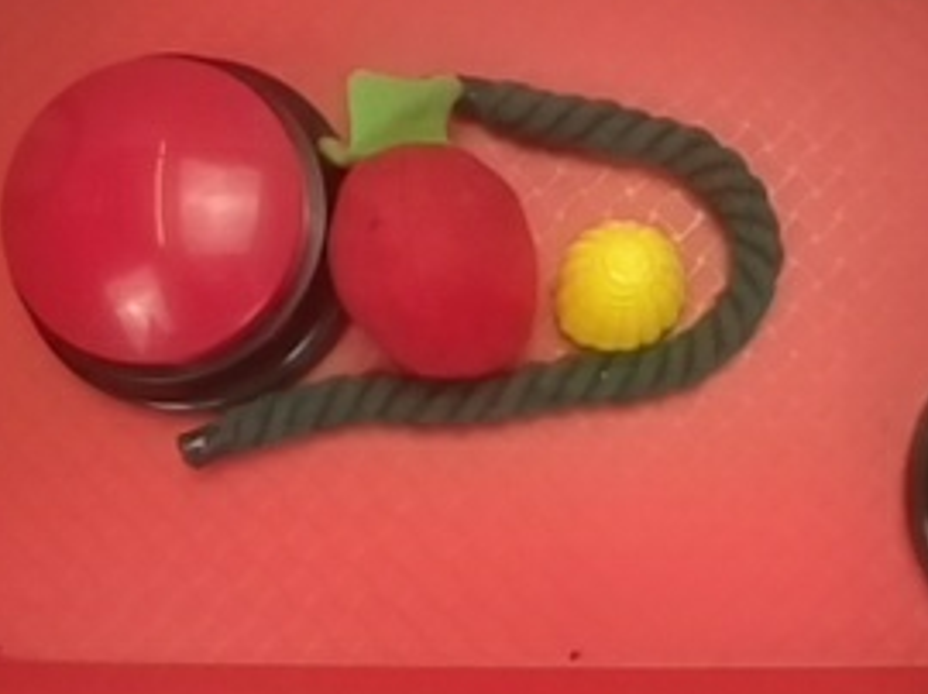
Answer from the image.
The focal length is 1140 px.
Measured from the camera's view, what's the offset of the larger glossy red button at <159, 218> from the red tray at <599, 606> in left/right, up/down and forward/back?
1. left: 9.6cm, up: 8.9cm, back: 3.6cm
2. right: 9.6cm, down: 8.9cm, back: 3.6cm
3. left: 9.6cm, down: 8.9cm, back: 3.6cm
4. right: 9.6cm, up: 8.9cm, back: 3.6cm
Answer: 1.
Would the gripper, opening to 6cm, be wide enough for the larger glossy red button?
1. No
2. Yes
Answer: 1.
